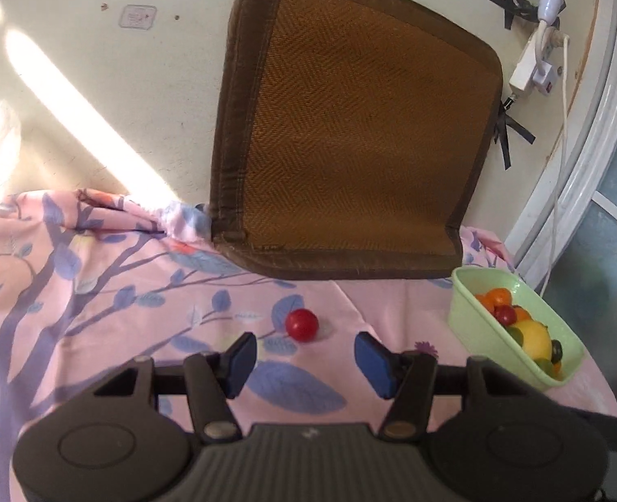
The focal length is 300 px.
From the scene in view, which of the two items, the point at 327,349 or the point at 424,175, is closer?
the point at 327,349

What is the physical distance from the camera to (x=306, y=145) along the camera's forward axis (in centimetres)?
31.4

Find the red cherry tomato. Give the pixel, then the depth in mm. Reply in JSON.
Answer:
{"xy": [301, 324], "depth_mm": 216}

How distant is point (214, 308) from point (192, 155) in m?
0.169

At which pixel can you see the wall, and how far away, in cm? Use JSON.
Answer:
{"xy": [100, 89], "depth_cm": 21.2}

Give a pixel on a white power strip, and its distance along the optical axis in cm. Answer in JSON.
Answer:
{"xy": [527, 69], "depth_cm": 30.5}

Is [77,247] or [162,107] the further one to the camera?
[162,107]

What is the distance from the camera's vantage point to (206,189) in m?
0.322

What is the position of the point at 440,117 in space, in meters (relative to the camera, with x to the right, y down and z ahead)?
(0.169, -0.174, 0.339)

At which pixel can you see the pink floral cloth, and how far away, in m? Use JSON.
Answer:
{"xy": [140, 314], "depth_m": 0.194}

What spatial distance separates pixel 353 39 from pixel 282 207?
0.206 metres

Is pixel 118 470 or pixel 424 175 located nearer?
pixel 118 470

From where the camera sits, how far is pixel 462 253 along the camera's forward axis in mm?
456

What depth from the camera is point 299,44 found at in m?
0.246

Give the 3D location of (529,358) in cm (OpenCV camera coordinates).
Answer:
(18.8, 8.8, 19.5)

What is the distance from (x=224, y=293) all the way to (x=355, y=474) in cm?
21.5

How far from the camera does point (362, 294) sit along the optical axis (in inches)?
11.90

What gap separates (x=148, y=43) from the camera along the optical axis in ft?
0.676

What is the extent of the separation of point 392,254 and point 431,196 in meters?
0.114

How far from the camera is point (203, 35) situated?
0.222 m

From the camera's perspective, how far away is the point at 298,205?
1.157 ft
